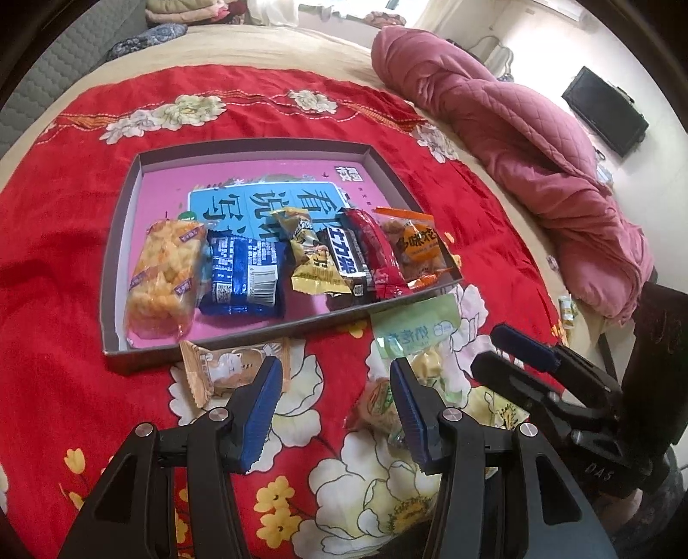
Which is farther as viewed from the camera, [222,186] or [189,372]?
[222,186]

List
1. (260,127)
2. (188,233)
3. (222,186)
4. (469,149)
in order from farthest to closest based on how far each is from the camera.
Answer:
(469,149), (260,127), (222,186), (188,233)

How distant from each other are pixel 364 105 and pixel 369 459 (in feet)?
1.889

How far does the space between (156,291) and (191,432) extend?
11.6cm

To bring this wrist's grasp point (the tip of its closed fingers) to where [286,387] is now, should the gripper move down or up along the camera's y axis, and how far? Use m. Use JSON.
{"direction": "down", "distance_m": 0.030}

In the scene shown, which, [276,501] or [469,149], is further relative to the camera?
[469,149]

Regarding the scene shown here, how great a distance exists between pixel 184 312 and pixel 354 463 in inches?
6.01

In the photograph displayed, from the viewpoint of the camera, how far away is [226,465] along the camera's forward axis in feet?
0.202

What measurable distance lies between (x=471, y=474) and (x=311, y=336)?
0.507 feet

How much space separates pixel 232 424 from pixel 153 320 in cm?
11.6

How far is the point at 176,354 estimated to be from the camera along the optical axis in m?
0.141

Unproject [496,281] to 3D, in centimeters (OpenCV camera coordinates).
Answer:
(20.4, -1.8, 30.1)

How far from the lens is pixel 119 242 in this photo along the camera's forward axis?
6.40 inches

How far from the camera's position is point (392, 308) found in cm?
21.7

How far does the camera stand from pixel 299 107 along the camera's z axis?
367mm

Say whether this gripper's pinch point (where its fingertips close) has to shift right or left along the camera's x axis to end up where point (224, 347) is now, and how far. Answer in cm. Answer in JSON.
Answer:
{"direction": "left", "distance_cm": 7.0}

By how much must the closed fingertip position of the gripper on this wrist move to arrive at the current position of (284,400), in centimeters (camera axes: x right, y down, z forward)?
(-3.7, 3.8, 3.9)

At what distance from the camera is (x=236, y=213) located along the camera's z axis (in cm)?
23.1

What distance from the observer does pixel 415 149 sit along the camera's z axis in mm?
418

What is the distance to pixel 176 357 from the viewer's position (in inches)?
5.76

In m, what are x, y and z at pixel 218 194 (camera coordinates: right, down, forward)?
(-0.122, -0.102, 0.237)

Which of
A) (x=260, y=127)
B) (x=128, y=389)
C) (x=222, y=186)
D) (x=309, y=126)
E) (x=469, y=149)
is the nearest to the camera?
(x=128, y=389)

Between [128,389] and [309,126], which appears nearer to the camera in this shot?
[128,389]

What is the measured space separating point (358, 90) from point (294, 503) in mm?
642

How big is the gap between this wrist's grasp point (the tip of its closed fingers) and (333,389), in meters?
0.062

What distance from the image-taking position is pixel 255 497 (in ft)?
0.407

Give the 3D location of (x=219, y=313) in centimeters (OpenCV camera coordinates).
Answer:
(-8.1, 1.3, 16.9)
